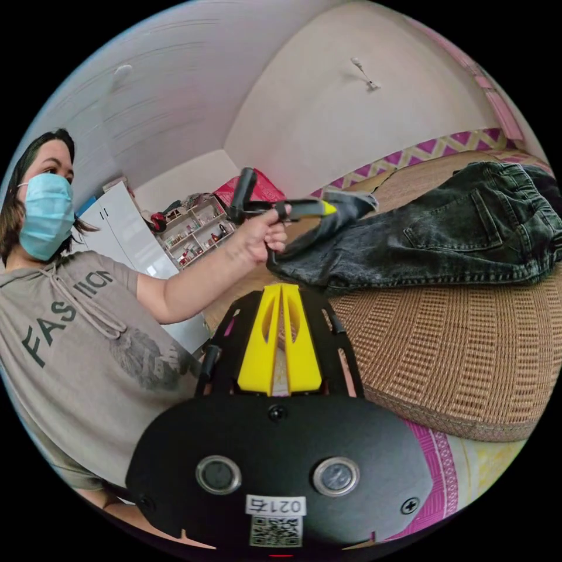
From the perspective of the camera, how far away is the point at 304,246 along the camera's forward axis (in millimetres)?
664

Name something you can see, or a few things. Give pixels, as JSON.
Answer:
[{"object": "woven straw mat", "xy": [467, 352]}]
